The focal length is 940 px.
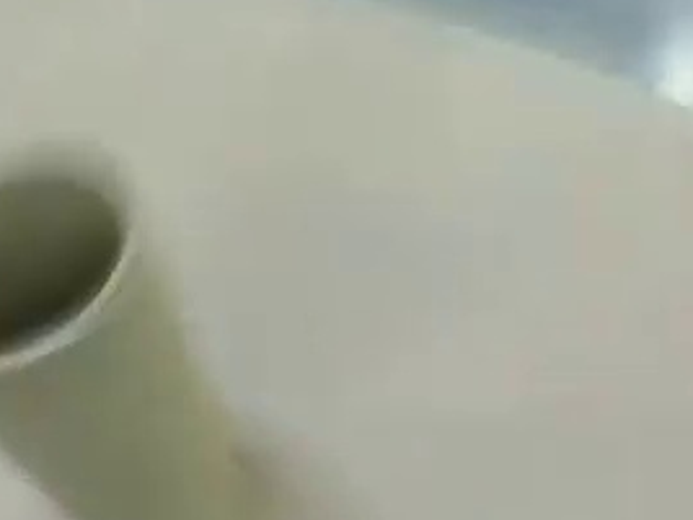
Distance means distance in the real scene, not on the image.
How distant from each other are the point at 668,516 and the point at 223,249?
0.244 metres

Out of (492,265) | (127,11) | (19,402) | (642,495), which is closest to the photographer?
(19,402)

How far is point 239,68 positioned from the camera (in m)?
0.559

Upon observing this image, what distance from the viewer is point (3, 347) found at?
0.996 ft

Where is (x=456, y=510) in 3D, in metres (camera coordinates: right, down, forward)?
(0.044, 0.095, 0.353)

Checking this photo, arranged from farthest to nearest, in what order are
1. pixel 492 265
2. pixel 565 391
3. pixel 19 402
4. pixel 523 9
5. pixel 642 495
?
pixel 523 9, pixel 492 265, pixel 565 391, pixel 642 495, pixel 19 402

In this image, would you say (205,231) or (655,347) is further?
(205,231)

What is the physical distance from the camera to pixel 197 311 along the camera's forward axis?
17.16 inches

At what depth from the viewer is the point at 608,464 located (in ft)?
1.170

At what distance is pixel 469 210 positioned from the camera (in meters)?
0.455

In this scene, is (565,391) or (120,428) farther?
(565,391)

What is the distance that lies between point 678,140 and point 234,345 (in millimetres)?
249

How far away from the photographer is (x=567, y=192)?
45.3 cm

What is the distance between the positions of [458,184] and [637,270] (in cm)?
10.0

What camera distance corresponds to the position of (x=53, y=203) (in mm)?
291

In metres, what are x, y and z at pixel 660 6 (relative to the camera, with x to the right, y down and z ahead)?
(0.681, -0.541, 1.895)

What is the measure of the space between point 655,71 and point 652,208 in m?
1.437

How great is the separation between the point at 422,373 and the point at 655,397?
9.9 centimetres

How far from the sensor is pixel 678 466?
351mm

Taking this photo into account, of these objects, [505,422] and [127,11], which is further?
[127,11]

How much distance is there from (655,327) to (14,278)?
0.265m

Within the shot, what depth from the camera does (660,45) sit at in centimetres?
180.9

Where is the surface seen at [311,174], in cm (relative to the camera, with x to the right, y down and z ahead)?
(-1.7, -4.4, 48.7)
